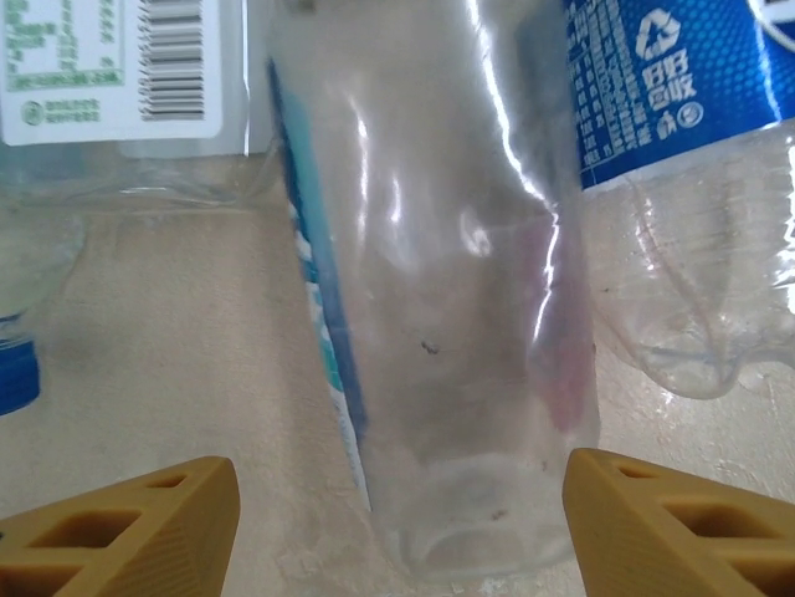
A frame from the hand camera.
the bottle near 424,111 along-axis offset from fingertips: 1 in.
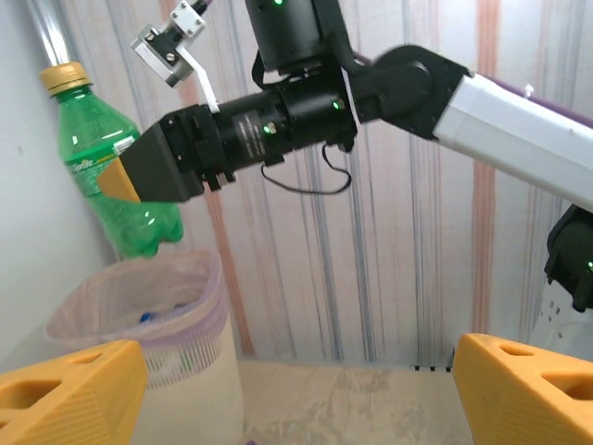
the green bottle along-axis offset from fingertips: 8 in.
